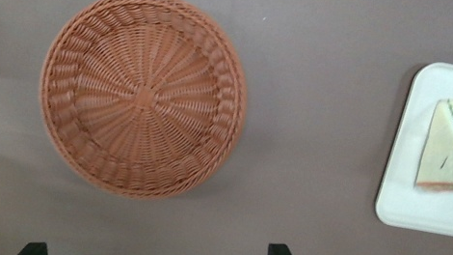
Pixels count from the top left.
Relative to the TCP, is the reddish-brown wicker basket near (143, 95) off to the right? no
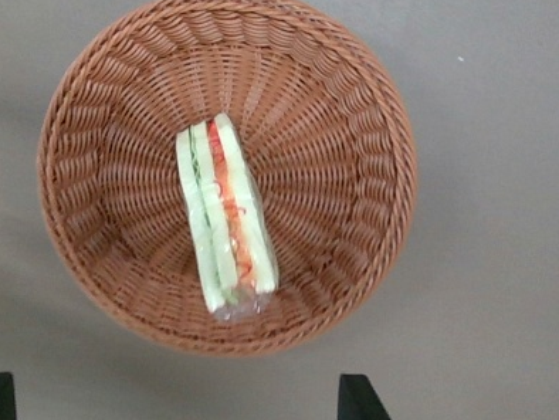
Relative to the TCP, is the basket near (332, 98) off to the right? yes
